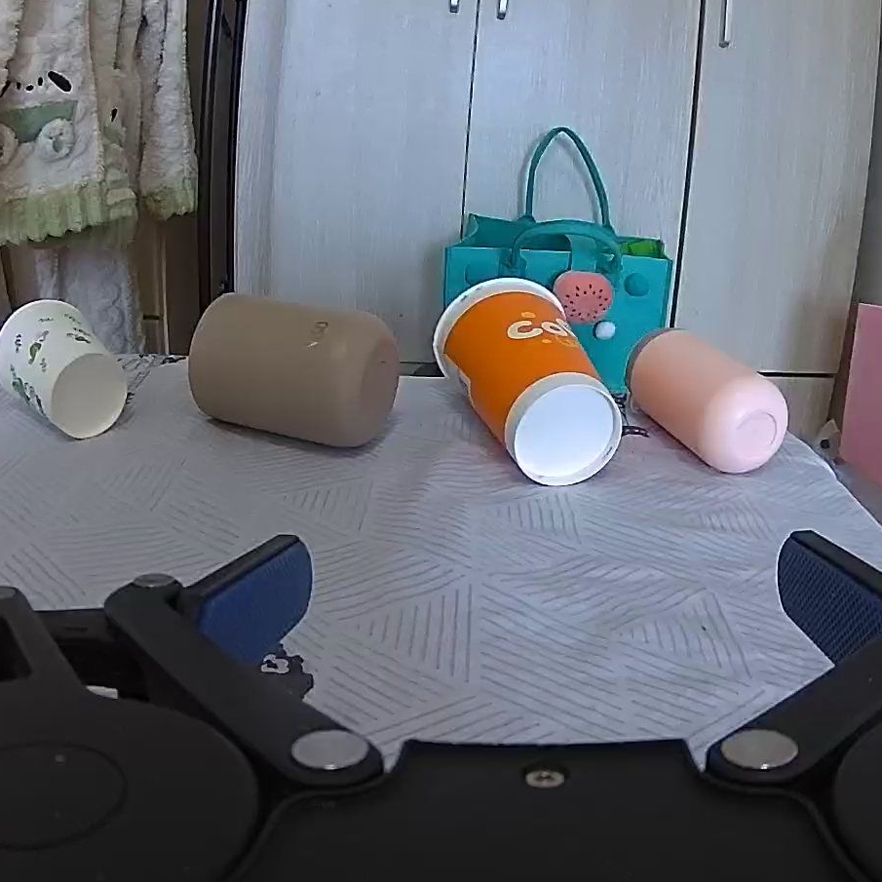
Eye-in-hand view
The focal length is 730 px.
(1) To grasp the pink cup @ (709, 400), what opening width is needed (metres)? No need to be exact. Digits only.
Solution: 0.06
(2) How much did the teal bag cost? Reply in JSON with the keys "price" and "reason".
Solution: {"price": null, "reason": "The photo doesn't show what the bag cost, so I can't tell."}
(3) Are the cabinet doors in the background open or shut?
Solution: They are shut.
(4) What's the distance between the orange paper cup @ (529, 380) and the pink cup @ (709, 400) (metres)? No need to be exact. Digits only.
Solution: 0.10
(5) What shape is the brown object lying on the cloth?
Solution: It is a cylinder with rounded edges.
